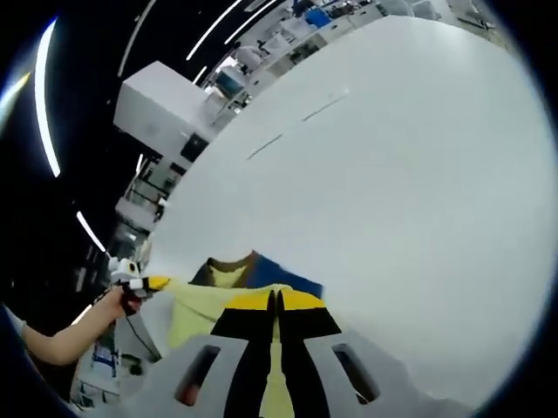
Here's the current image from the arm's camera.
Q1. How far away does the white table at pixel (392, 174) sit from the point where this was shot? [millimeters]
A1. I'd estimate 158 mm.

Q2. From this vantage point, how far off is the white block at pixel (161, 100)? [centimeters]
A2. Approximately 213.7 cm.

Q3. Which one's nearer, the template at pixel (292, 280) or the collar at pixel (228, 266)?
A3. Should be the template.

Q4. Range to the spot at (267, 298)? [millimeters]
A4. Estimated at 99 mm.

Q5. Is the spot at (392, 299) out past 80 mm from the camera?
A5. Yep.

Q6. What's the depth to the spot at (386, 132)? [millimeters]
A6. Roughly 183 mm from the viewpoint.

